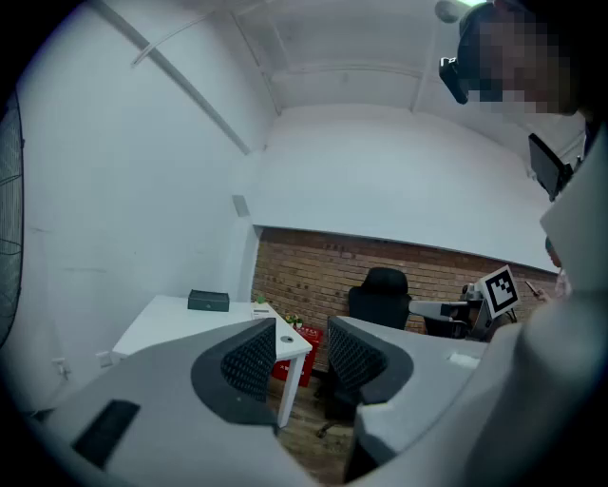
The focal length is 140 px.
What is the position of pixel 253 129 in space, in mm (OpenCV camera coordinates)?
(-576, -1263, 1288)

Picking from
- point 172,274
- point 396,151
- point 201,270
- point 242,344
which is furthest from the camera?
point 396,151

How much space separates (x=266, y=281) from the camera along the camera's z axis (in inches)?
59.51

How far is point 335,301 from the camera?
131.3cm

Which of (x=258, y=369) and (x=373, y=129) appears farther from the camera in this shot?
(x=373, y=129)

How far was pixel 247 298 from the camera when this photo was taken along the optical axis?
1502 mm

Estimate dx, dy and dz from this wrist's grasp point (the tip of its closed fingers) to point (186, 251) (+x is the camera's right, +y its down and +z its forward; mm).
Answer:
(-933, 6, 822)

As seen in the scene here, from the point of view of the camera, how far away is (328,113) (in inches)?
57.54

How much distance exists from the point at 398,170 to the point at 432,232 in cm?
67.1

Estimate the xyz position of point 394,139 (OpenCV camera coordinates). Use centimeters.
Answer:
(98.2, -115.1, 121.7)

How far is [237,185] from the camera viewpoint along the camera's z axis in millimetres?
1327

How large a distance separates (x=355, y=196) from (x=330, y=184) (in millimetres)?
276

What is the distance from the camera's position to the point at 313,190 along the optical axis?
1.35 metres

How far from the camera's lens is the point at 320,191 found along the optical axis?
1.33 m

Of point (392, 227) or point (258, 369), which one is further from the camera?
point (392, 227)

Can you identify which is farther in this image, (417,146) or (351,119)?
(351,119)

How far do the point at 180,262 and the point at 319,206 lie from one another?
1258 mm

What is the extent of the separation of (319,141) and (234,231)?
4.531ft

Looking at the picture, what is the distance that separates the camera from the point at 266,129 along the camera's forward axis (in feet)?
4.93

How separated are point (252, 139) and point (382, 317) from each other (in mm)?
2162

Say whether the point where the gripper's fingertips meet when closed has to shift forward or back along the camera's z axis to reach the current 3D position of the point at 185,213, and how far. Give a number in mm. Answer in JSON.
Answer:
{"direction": "forward", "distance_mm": 779}

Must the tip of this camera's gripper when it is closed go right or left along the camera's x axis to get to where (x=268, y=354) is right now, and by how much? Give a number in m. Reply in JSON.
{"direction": "left", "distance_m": 0.036}

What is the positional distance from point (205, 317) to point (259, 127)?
6.322ft

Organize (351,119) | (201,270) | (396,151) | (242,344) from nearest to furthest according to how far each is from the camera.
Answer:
1. (242,344)
2. (201,270)
3. (396,151)
4. (351,119)

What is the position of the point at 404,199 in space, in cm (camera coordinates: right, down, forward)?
(90.4, -40.9, 112.9)

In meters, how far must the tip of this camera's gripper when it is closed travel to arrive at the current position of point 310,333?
1.34

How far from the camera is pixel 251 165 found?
1.34 m
